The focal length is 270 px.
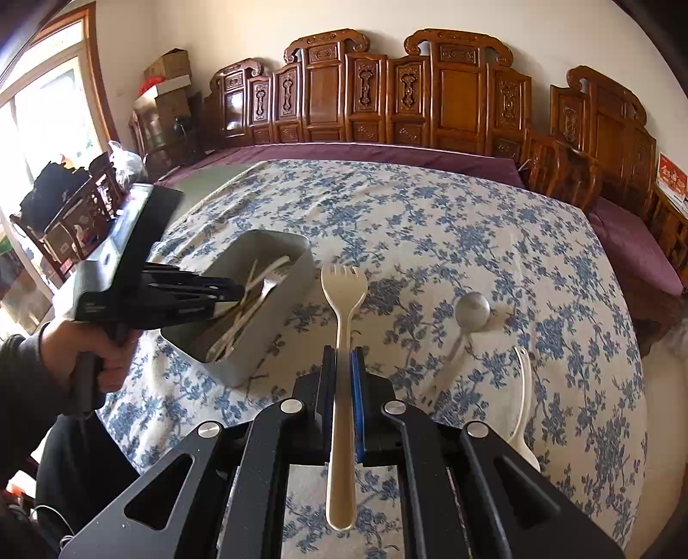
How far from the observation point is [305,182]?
2.016 ft

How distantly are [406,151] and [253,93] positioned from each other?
1.13m

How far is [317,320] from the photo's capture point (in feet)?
1.04

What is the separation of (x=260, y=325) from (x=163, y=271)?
0.394ft

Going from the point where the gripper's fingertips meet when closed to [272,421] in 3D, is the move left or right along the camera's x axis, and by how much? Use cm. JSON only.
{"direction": "left", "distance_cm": 2.2}

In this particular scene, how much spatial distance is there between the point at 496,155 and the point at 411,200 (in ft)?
2.85

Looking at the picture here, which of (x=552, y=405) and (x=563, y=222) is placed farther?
(x=563, y=222)

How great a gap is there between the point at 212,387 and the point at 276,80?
5.542 feet

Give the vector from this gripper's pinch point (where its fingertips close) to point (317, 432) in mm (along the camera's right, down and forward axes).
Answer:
(-9, 7, -57)

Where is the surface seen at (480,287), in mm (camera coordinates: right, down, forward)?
(186, -4, 325)

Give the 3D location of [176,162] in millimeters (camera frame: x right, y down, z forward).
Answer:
(-1200, -925, 1477)

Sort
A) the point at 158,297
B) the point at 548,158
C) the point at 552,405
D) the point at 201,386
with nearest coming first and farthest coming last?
1. the point at 158,297
2. the point at 552,405
3. the point at 201,386
4. the point at 548,158

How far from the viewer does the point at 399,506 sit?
0.543ft

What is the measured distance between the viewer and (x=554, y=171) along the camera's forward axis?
1.676ft

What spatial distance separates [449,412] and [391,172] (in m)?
0.57

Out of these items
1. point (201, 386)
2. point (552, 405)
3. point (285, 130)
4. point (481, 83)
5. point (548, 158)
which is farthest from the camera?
point (285, 130)

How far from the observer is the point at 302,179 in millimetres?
629

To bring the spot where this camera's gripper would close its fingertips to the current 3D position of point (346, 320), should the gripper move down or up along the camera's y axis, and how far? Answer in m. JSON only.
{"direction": "up", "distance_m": 0.019}

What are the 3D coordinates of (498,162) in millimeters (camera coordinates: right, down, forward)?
(681, -558, 910)

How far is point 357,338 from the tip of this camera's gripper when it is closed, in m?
0.17

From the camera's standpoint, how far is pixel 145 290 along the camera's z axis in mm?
155

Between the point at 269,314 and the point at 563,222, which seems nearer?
the point at 269,314

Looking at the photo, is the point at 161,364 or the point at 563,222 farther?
the point at 563,222

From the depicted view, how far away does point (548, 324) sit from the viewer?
0.27 meters

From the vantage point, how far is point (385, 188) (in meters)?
0.54

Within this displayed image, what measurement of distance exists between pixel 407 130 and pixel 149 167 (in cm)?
165.8

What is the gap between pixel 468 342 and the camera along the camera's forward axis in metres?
0.27
